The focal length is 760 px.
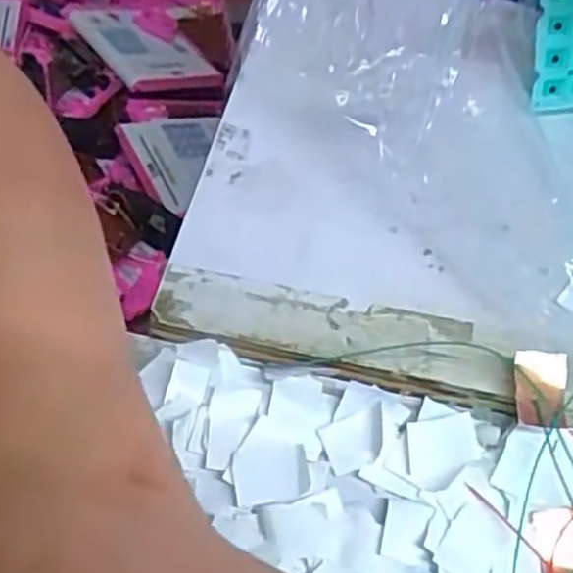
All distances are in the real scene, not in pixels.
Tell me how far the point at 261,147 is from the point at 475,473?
7.24 inches

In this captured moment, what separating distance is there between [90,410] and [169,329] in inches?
5.37

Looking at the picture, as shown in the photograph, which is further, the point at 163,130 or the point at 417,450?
the point at 163,130

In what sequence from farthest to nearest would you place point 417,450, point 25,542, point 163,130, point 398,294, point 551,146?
1. point 163,130
2. point 551,146
3. point 398,294
4. point 417,450
5. point 25,542

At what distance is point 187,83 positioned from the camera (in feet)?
3.040

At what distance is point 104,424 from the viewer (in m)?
0.180

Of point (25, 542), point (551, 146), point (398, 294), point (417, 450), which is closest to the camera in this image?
point (25, 542)

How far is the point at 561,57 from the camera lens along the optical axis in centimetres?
36.8

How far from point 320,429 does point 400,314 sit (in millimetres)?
61

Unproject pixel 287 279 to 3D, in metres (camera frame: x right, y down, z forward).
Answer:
(0.001, -0.002, 0.327)

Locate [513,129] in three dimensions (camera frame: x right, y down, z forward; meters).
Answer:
(0.110, -0.075, 0.373)

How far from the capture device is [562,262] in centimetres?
32.4

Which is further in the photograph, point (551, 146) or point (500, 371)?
point (551, 146)

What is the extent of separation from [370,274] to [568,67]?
14.6 cm

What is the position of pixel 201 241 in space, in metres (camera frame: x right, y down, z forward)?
(-0.036, -0.019, 0.336)

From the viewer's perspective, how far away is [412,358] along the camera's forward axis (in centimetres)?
30.7

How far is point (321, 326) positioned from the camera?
317 millimetres

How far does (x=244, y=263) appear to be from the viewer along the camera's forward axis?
33.1 centimetres

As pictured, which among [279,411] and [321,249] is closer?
[279,411]

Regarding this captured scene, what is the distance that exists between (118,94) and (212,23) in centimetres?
19.7

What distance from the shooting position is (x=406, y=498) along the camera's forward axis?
0.943ft

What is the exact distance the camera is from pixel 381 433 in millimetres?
294

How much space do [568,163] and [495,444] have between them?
14.8 cm
